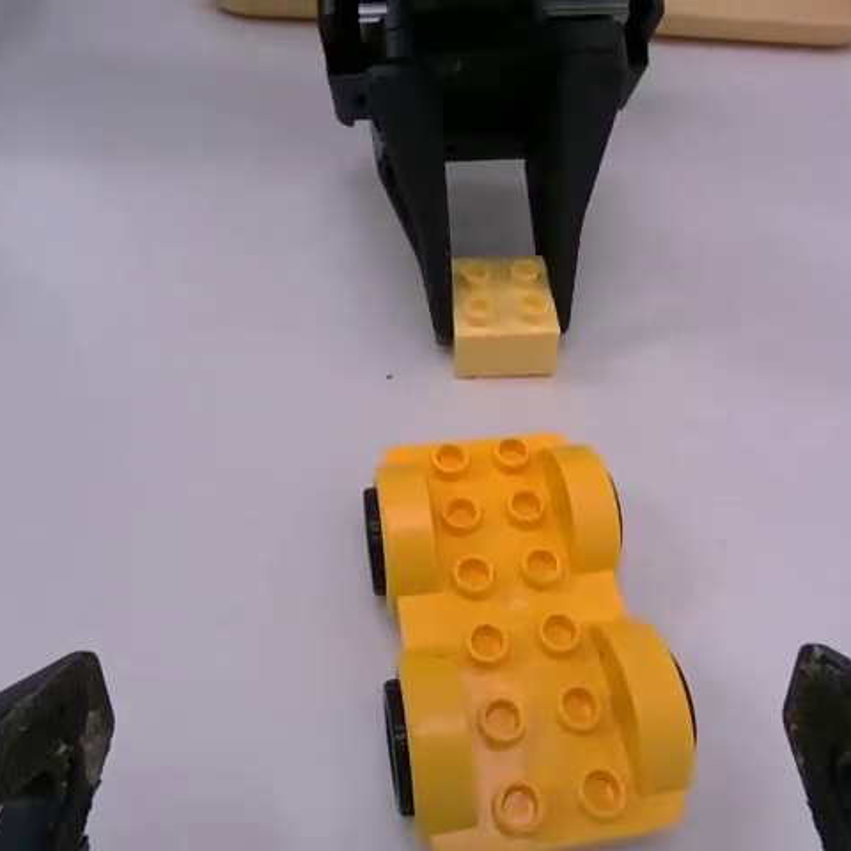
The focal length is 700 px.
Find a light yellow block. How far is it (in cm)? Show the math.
Position in the image: (507, 332)
Endpoints: (504, 260), (507, 375)
Span in the image = √((507 - 504)² + (375 - 260)²) = 115 px
Real span ≈ 3.8 cm
Distance from the camera = focal length × real span / span in the image = 700 × 3.8 / 115 = 23.1 cm
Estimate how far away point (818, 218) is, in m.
0.29
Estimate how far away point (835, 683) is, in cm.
8.3
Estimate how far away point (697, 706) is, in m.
0.17
